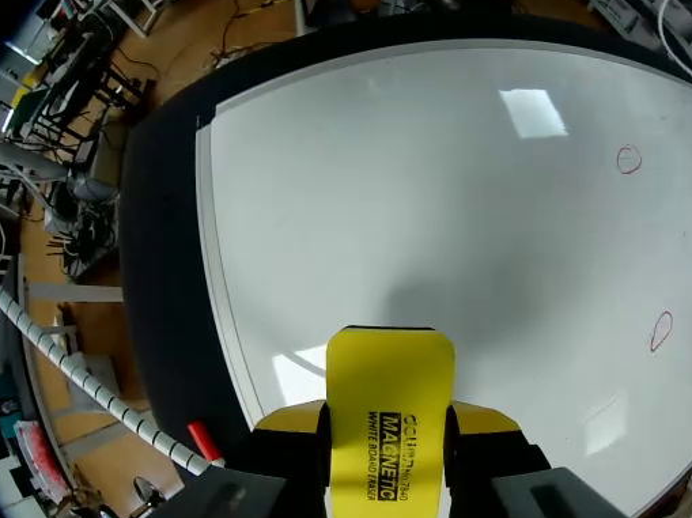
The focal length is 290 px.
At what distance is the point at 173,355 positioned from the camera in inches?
8.31

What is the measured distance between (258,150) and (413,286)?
0.160 meters

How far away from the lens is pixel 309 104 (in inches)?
8.36

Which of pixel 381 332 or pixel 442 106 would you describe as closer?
pixel 381 332

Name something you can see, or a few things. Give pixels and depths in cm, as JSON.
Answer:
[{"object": "eraser", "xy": [388, 445], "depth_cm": 8.8}, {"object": "whiteboard", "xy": [462, 180], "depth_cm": 18.2}]

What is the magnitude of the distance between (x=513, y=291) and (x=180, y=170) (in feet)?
0.976

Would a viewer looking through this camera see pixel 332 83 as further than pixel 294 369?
Yes

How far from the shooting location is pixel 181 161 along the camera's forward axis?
0.764ft

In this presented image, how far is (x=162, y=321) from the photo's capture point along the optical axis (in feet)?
0.711

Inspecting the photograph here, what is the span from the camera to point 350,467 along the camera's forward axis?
0.089 meters

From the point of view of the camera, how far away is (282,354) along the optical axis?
0.189 metres

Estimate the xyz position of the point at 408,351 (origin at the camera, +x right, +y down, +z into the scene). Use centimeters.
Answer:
(2.2, 3.3, 9.6)

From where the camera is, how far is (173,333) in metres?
0.213

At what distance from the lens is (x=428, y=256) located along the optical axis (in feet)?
0.590

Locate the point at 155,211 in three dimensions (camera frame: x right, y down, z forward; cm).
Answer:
(-18.7, -4.9, 23.2)

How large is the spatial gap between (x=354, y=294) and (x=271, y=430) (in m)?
0.117

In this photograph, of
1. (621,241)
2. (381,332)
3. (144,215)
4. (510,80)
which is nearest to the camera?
(381,332)

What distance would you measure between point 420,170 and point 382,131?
43mm
